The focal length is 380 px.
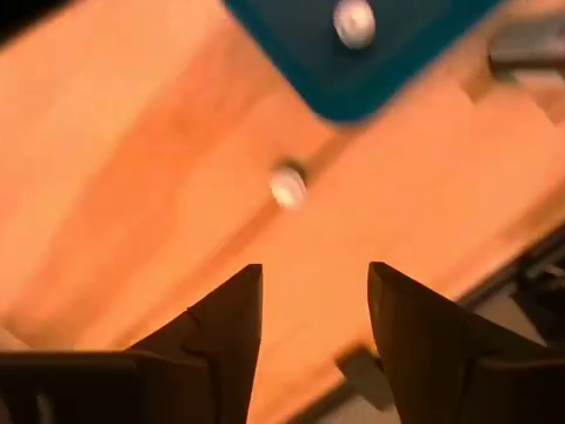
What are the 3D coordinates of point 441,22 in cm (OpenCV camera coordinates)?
(8.3, -9.8, 19.6)

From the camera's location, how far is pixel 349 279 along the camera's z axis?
0.866 feet

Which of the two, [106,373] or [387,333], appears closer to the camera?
[106,373]

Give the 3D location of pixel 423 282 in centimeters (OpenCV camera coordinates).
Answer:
(9.7, 4.8, 26.1)

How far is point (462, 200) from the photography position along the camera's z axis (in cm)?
23.9

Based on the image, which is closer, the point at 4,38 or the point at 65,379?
the point at 65,379

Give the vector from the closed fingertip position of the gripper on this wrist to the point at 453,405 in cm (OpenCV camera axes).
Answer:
(1.7, 1.1, -4.8)

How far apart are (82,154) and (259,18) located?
14.0cm

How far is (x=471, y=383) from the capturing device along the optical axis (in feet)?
0.183

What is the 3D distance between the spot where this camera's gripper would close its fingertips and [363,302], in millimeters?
173

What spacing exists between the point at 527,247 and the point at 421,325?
0.222 metres

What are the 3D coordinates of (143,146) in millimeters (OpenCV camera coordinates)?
(-88, -41, 240)

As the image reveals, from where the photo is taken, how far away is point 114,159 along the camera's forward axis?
0.244 meters

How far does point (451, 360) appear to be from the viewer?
2.40 inches

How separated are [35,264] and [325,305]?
0.698ft

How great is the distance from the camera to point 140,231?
26.1cm

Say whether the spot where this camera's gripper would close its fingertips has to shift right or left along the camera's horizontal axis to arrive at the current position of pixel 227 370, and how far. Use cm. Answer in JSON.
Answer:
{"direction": "left", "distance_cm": 2.0}

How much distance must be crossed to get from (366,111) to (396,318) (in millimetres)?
104

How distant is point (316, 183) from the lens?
241mm

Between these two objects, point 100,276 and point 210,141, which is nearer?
point 210,141

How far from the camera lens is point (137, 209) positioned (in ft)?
0.839

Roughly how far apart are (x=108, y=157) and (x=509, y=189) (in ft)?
0.829

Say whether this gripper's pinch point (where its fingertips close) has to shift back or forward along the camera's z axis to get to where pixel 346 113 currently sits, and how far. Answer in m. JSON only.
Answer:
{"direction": "forward", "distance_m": 0.057}

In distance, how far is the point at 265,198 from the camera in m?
0.247

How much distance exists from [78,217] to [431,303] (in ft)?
0.824

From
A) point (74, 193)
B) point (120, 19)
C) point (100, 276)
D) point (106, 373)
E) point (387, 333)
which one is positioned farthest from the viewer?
point (100, 276)

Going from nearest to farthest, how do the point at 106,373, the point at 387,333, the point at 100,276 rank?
the point at 106,373 → the point at 387,333 → the point at 100,276
